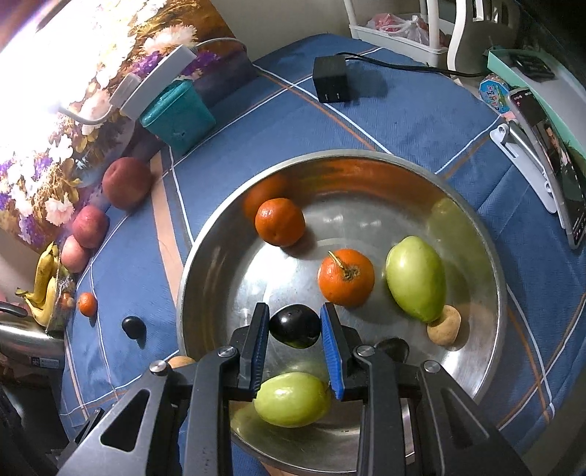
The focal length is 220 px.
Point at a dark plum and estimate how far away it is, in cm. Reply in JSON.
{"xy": [295, 325], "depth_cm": 11.3}
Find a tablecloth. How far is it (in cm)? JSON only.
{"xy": [403, 121], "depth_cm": 18.2}
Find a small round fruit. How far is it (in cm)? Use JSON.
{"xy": [443, 325], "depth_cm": 11.0}
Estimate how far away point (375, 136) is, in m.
0.185
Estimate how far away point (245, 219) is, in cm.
17.8
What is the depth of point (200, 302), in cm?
16.6
